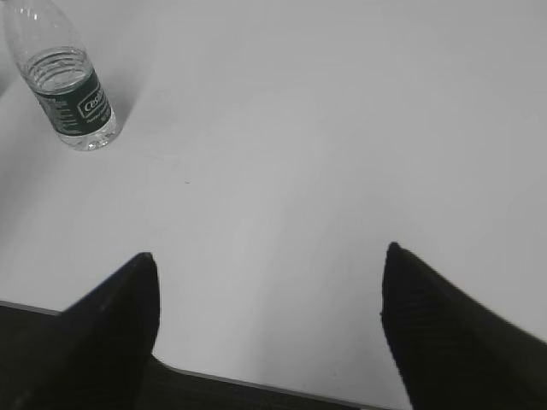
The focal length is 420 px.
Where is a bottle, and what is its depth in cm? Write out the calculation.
Pixel: (68, 82)
Edge pixels: (27, 85), (87, 55)
Span in pixels = sqrt((87 - 27)**2 + (85 - 55)**2) = 67 px
Real span ~ 5.5 cm
Depth = focal length * real span / span in pixels = 420 * 5.5 / 67 = 34.5 cm
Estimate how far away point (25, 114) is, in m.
0.460
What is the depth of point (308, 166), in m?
0.417
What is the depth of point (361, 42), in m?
0.530
